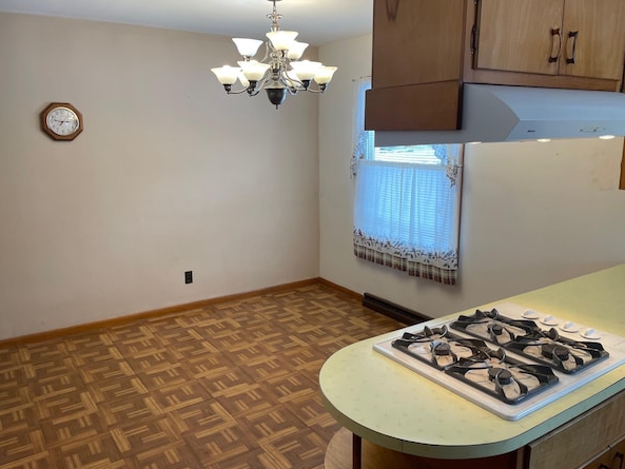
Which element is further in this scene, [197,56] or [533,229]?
[197,56]

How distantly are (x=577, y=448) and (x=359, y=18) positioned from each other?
3.17 meters

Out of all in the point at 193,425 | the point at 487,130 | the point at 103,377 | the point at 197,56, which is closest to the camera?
the point at 487,130

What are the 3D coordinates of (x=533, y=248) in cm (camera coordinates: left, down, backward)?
(-144, 9, -325)

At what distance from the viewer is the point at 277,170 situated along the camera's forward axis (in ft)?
16.1

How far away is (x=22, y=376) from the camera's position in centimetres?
338

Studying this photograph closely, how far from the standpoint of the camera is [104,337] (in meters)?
4.02

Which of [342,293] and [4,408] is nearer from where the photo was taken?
[4,408]

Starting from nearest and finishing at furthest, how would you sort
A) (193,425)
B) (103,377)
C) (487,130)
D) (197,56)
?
(487,130), (193,425), (103,377), (197,56)

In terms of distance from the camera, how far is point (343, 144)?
4786mm

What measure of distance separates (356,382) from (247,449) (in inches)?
53.5

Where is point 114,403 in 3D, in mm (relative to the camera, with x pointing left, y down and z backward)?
(1197, 1018, -3044)

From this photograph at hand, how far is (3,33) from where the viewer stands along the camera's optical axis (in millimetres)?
3546

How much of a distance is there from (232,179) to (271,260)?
0.92m

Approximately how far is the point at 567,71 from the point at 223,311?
11.7ft

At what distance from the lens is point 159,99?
4179 mm

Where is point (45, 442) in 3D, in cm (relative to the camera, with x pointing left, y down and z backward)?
(141, 110, -267)

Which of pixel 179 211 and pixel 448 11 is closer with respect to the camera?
pixel 448 11

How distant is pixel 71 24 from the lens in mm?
3750

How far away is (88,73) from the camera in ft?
12.7

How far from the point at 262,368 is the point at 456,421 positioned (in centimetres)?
233

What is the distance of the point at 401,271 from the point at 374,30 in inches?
113

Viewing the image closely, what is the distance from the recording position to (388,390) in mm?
1448
